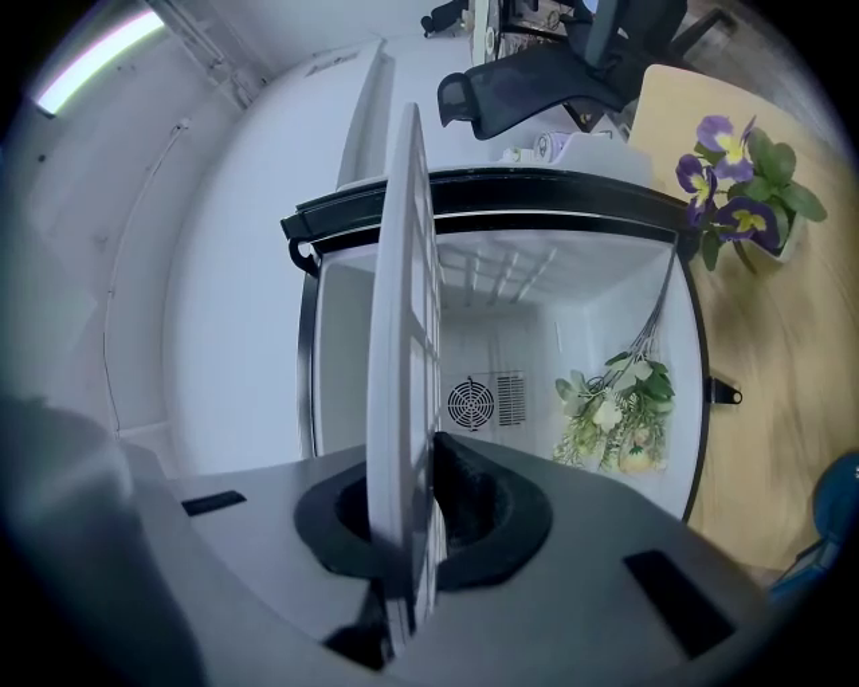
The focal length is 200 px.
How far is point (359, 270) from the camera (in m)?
0.22
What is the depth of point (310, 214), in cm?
16.1
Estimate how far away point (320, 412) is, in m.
0.18
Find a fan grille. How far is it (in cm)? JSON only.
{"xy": [470, 401], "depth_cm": 36.2}
